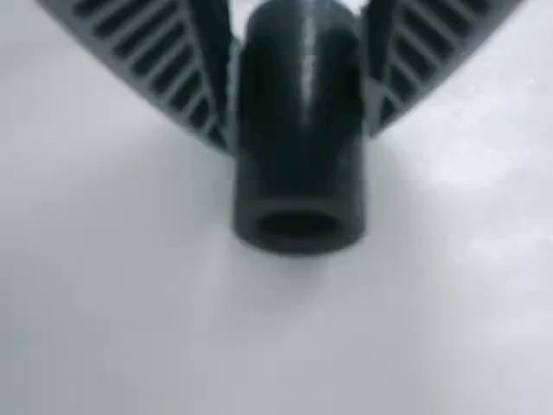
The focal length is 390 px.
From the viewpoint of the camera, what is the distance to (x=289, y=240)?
10.9 cm

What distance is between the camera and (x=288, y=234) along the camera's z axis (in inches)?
4.26

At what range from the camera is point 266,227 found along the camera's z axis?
0.350 ft

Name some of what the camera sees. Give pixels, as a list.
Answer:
- black sleeve (297, 194)
